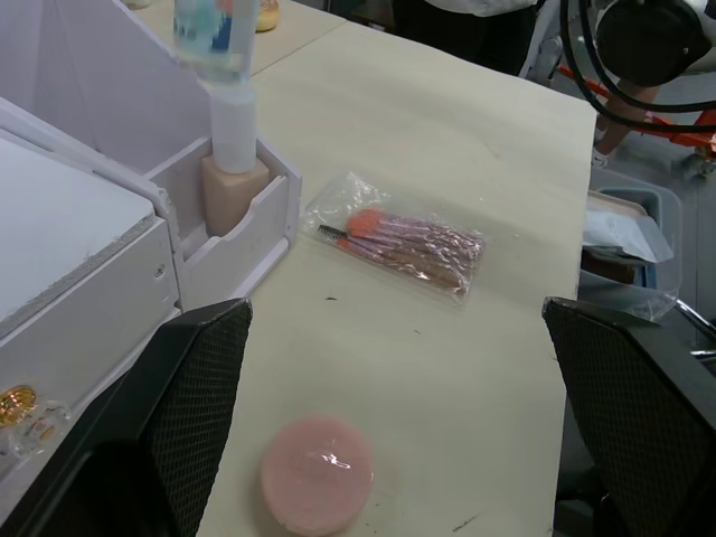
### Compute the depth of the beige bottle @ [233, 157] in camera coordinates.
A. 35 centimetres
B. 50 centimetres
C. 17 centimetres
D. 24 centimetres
D

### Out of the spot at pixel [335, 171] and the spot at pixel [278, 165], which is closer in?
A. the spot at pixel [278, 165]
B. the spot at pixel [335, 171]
A

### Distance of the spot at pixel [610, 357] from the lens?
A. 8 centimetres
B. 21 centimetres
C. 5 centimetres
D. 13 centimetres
A

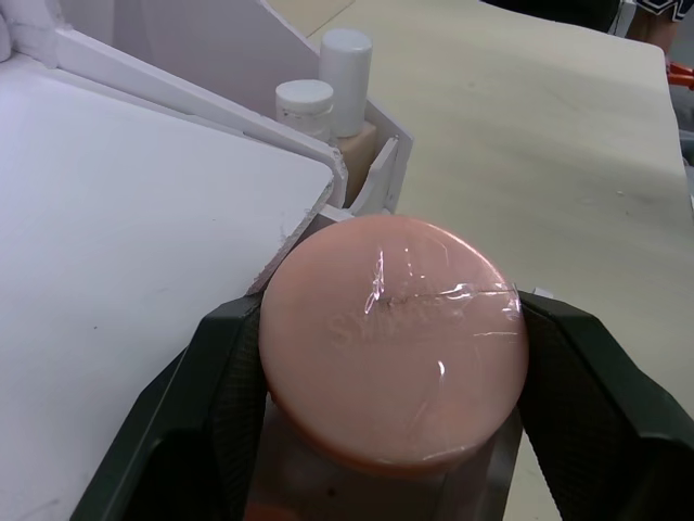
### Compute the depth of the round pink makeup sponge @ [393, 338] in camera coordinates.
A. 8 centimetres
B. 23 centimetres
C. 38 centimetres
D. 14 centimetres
A

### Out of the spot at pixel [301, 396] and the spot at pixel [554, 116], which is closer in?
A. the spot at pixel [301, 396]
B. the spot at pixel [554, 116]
A

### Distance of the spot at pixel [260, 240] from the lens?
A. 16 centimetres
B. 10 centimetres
B

